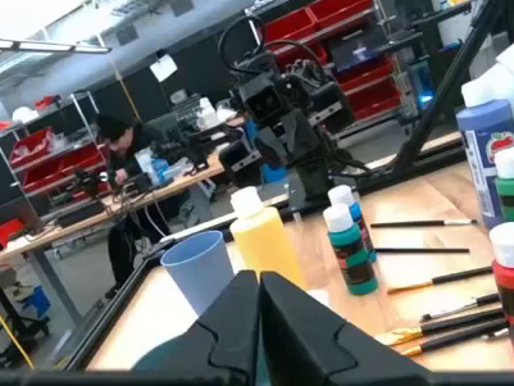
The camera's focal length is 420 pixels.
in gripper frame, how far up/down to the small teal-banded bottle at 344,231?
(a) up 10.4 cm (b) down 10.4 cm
(b)
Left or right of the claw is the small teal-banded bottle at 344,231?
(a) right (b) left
(a)
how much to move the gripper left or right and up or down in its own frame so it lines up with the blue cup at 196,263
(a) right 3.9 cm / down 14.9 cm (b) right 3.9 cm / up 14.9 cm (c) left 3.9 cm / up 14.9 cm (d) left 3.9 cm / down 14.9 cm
(d)
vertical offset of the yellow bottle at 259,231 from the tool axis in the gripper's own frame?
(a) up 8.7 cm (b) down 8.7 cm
(b)
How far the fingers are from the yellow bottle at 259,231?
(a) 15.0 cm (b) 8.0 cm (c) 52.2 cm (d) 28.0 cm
(d)
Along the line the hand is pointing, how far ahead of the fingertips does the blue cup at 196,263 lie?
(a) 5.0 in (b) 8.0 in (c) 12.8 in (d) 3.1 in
(c)
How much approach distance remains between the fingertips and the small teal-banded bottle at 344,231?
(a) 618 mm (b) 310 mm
(b)
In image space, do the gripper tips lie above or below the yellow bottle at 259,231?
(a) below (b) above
(a)
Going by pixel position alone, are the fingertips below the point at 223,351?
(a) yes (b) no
(b)
